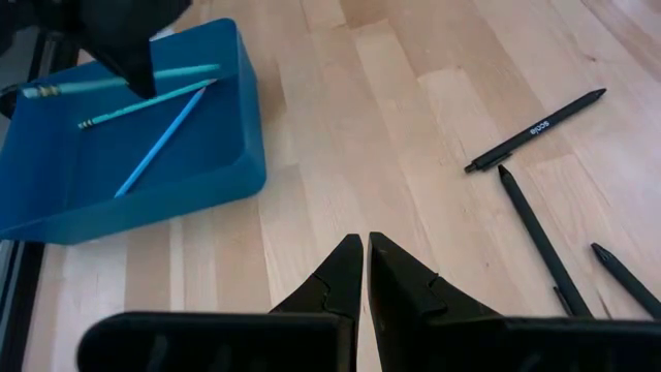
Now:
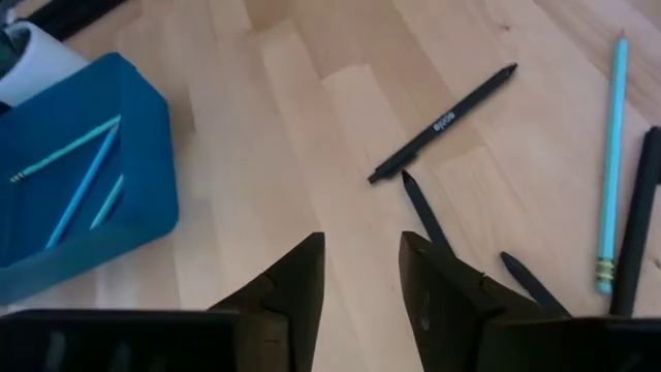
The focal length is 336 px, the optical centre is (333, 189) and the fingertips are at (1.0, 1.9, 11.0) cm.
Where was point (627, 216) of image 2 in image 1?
out of view
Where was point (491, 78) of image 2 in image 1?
[580, 97]
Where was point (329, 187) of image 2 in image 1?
[426, 172]
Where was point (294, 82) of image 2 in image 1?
[390, 75]
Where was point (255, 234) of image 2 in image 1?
[348, 205]
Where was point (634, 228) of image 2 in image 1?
out of view
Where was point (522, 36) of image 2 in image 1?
[608, 68]
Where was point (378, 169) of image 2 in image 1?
[475, 162]
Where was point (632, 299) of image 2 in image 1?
out of view
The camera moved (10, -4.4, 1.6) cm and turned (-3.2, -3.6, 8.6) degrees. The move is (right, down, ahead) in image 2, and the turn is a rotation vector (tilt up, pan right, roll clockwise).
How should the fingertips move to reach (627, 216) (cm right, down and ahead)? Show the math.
Same point in image 1: out of view, so can't triangulate
Depth ~ 20.5 cm
Right of the camera ~ 18.2 cm
Down from the camera ~ 1.7 cm
Offset = (right, down, depth) - fingertips = (18.2, 1.7, 20.5) - (1.0, 1.9, 11.0) = (17.2, -0.2, 9.5) cm
Would the fingertips close on that exact spot? no
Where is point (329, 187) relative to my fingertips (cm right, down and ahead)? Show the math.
Same point in image 1: (426, 172)
Lens distortion: small
With the camera's turn undone = (426, 172) rotated by (3.2, 3.6, -8.6) degrees = (445, 137)
Parallax in x = 445 - 329 = 116 px
Pixels from centre = 445 - 333 = 112 px
Depth = (focal length * move right - pixels from centre * move ahead) / parallax = (336 * 10 - 112 * 1.6) / 116 = (3360 - 179.2) / 116 = 3180.8 / 116 = 27.4 cm
Right of the camera = (x - centre x) * depth / focal length = (329 - 333) * 27.4 / 336 = -0.3 cm
Down from the camera = (y - centre y) * depth / focal length = (187 - 189) * 27.4 / 336 = -0.2 cm
Offset = (right, down, depth) - fingertips = (-0.3, -0.2, 27.4) - (1.0, 1.9, 11.0) = (-1.3, -2.1, 16.4) cm
Would the fingertips close on that exact spot? no
